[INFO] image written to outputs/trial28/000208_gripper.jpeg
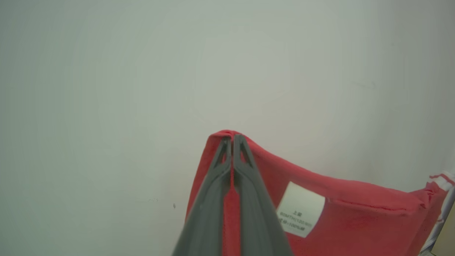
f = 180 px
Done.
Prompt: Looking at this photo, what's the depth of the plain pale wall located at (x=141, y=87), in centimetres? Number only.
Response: 27.3

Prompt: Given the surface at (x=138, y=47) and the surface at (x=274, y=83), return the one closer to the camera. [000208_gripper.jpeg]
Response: surface at (x=138, y=47)

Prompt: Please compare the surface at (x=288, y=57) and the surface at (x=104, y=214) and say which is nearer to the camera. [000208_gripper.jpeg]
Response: surface at (x=104, y=214)

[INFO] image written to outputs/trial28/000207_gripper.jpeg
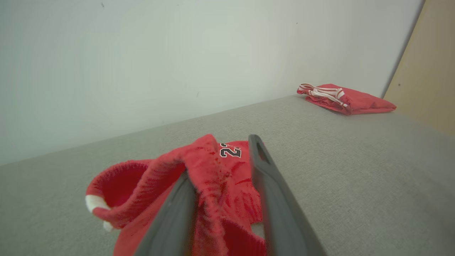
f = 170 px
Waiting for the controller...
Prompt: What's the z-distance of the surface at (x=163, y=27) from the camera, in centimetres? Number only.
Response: 43.8

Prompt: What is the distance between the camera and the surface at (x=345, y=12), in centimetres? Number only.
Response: 65.5

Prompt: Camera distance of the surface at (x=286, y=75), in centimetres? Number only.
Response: 68.6

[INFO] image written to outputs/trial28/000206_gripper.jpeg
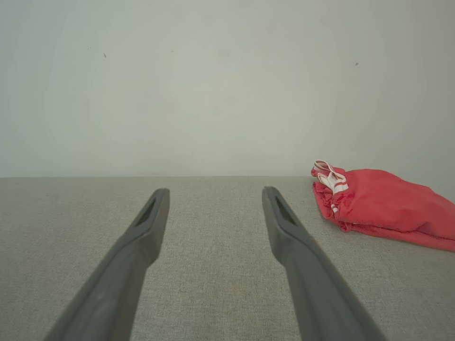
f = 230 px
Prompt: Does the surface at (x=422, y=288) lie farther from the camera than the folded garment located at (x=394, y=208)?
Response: Nope.

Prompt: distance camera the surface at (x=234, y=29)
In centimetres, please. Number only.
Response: 51.8

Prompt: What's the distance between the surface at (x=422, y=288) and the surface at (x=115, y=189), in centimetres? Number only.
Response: 46.8

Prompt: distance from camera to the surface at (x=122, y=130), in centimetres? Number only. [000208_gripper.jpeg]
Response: 27.1

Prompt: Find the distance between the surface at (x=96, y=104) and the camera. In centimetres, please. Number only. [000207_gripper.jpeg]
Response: 45.6

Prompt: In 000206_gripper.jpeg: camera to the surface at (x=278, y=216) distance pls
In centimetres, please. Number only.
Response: 9.1

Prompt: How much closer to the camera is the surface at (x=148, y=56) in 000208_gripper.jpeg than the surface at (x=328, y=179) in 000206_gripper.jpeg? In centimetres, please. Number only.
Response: 10.9

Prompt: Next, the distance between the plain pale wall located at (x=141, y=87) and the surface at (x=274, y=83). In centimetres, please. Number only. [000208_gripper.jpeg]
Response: 24.9

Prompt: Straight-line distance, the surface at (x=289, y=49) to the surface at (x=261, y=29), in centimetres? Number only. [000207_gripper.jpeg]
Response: 14.5

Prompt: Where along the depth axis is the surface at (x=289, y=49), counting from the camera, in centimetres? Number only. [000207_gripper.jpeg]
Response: 63.0

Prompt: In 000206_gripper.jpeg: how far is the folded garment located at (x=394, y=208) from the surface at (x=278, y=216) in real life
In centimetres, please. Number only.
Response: 28.8

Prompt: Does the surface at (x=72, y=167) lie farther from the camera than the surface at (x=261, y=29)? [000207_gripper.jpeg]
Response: Nope.

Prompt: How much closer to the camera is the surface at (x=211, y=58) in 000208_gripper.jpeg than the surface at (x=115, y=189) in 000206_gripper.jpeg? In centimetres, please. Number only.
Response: 13.1

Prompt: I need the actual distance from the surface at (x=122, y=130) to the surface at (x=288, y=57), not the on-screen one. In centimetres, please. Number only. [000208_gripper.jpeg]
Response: 33.1

